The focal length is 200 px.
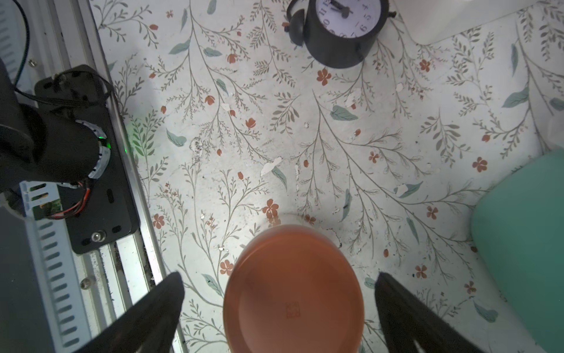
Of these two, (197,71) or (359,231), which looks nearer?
(359,231)

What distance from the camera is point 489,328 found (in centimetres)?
21.2

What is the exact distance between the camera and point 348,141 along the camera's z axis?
23.6 cm

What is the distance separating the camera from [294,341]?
112 millimetres

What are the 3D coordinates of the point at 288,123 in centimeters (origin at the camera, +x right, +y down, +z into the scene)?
(1.1, -5.6, 23.9)

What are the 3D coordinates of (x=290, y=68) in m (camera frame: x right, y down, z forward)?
(0.014, -0.121, 0.247)

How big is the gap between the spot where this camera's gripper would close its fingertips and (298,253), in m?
0.024

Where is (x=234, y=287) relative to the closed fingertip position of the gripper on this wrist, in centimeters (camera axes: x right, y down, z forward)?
(-2.7, 1.1, 1.9)

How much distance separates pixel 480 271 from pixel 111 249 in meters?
0.418

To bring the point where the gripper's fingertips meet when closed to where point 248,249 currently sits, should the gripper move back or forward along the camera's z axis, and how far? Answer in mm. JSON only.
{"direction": "forward", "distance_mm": 24}

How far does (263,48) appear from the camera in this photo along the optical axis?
0.821 feet

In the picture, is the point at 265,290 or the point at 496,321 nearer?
the point at 265,290

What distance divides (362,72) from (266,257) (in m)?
0.236

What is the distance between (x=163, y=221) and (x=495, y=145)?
0.400m

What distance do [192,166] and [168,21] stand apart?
0.182m

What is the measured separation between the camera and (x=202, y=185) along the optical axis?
232 millimetres

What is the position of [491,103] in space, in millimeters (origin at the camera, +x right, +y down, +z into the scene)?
(258, -79, 239)

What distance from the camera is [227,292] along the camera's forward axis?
11.3 cm

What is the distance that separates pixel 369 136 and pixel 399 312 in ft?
0.633

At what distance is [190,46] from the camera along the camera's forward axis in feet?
0.826

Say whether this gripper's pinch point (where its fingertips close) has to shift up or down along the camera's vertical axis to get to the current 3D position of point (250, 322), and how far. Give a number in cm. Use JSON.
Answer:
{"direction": "down", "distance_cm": 2.9}

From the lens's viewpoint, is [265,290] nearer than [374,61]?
Yes

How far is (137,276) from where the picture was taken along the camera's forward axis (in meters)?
0.221

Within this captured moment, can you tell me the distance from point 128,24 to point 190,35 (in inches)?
3.28

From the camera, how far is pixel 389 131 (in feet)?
0.776
